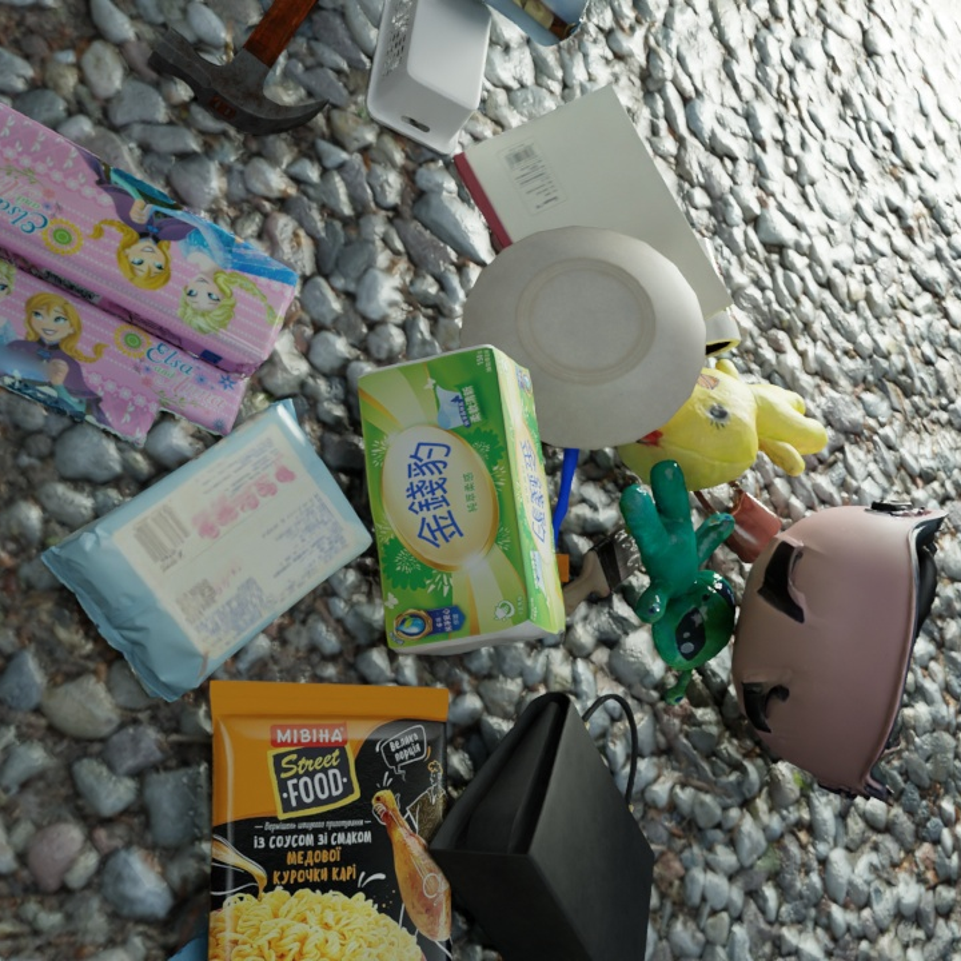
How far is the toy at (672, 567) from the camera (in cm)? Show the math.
Edge pixels: (652, 468), (686, 690)
Actual span across the view ≈ 17.3 cm
Span in pixels = √((686 − 652)² + (690 − 468)²) = 225 px
Focal length ≈ 1220 px
Distance = focal length × actual span / span in pixels = 1220 × 17.3 / 225 = 93.8 cm
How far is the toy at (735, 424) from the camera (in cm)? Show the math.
Edge pixels: (617, 451), (827, 434)
Actual span across the view ≈ 17.2 cm
Span in pixels = √((827 − 617)² + (451 − 434)²) = 211 px
Distance = focal length × actual span / span in pixels = 1220 × 17.2 / 211 = 99.5 cm
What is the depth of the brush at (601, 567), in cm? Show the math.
Edge pixels: (565, 607), (633, 540)
Actual span across the view ≈ 7.2 cm
Span in pixels = √((633 − 565)² + (607 − 540)²) = 95 px
Distance = focal length × actual span / span in pixels = 1220 × 7.2 / 95 = 92.5 cm
